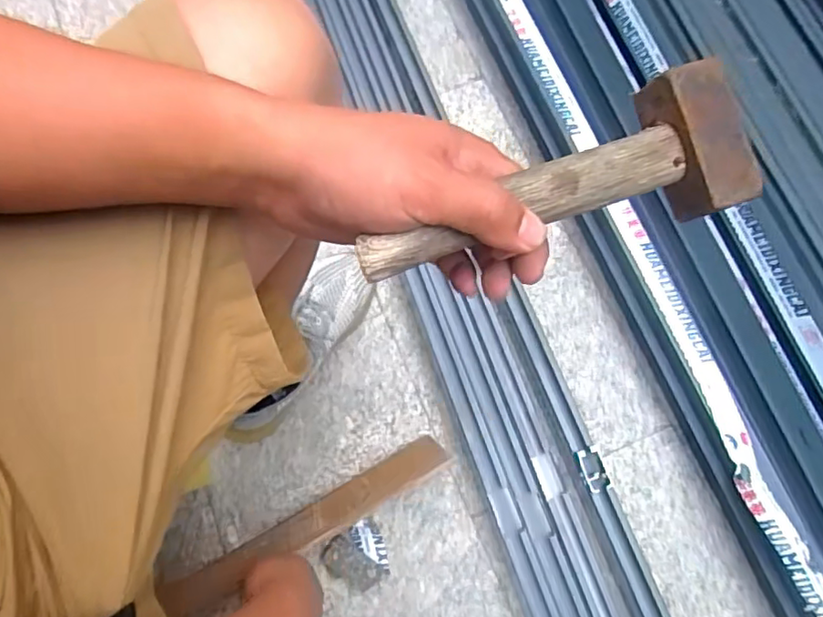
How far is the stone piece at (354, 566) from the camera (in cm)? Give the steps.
Edges: (328, 542), (375, 585)
Physical size parallel to the image plane ≈ 7.8 cm
Size in the image = sqrt((375 - 328)^2 + (585 - 542)^2) = 64 px
Focal length ≈ 600 px
Depth = focal length * physical size / size in the image = 600 * 7.8 / 64 = 73.1 cm
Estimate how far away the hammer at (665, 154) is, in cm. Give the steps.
Edges: (356, 253), (744, 123)
Physical size parallel to the image plane ≈ 20.9 cm
Size in the image = sqrt((744 - 356)^2 + (253 - 123)^2) = 409 px
Depth = focal length * physical size / size in the image = 600 * 20.9 / 409 = 30.7 cm
